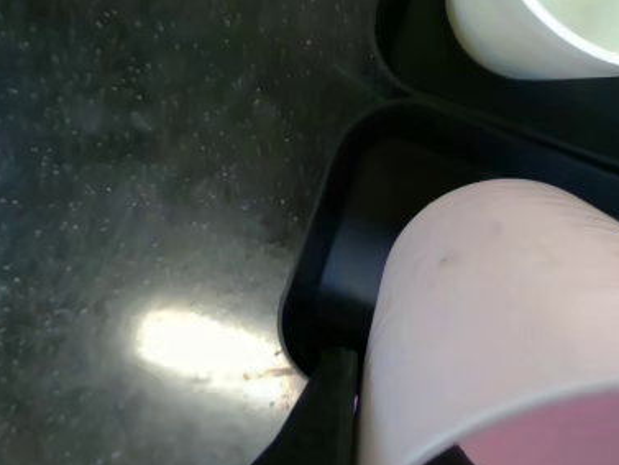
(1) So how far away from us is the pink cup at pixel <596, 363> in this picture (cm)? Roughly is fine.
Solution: 6 centimeters
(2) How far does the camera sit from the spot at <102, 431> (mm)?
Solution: 204 millimeters
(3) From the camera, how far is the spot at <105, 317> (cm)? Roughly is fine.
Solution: 20 centimeters
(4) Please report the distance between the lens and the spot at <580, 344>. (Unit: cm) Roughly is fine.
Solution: 6 centimeters
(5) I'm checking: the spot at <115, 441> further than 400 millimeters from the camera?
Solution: no
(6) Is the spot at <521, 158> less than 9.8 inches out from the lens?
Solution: yes
